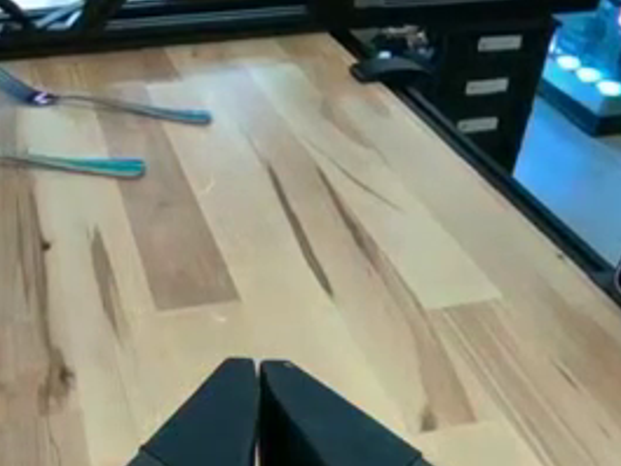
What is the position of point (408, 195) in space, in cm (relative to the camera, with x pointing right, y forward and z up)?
(5.7, 48.0, 2.2)

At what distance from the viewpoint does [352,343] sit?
0.364 m

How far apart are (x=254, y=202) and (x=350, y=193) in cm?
6.0

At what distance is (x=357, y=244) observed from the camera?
43.2 centimetres

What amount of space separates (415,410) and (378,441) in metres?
0.261

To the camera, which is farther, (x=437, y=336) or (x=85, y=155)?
(x=85, y=155)

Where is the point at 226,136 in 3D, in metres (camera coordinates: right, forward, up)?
(-0.061, 0.532, 0.067)

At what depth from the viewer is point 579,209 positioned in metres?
2.356

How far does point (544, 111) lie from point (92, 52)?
8.295 feet

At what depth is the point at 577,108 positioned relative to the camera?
2856 mm

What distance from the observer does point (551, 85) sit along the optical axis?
2.984m

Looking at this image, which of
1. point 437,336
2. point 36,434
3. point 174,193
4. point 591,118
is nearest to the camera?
point 36,434

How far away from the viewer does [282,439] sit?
87mm

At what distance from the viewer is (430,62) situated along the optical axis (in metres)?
0.753

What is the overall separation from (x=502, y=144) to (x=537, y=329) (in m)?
0.485

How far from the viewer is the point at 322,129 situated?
0.548 meters

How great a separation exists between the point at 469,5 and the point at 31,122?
42.7 centimetres

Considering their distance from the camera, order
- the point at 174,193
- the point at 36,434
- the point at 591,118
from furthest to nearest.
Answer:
the point at 591,118 → the point at 174,193 → the point at 36,434

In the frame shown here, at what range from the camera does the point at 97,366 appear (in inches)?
13.15

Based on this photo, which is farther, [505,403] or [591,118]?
[591,118]

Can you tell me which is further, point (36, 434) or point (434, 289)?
point (434, 289)

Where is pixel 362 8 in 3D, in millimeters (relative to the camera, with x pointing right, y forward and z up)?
(43, 714, 203)
